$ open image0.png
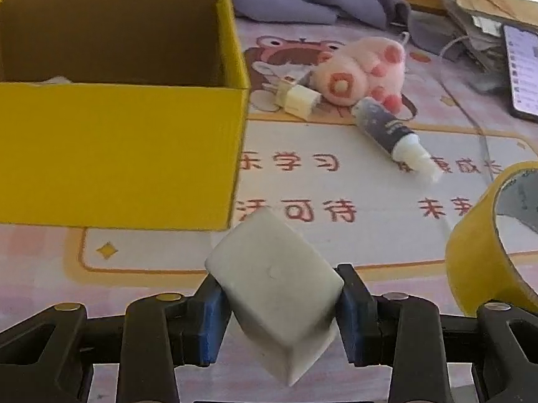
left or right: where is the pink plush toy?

right

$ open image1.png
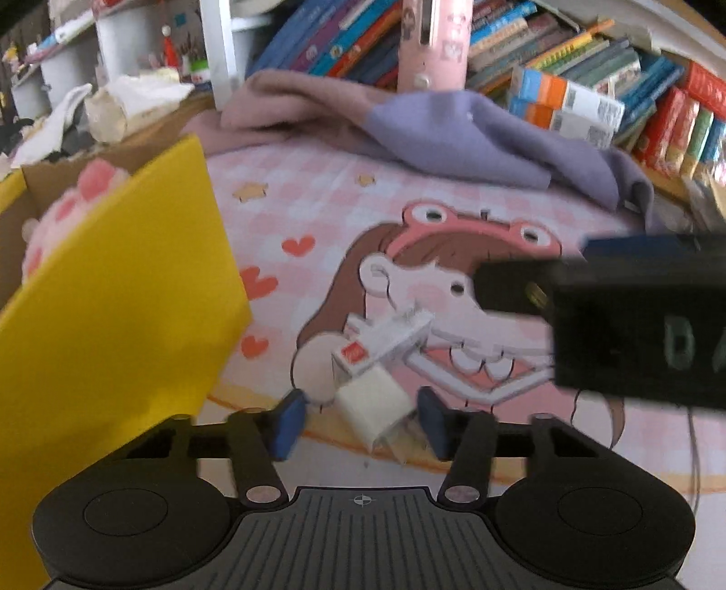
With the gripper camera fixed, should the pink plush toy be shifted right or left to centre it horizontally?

right

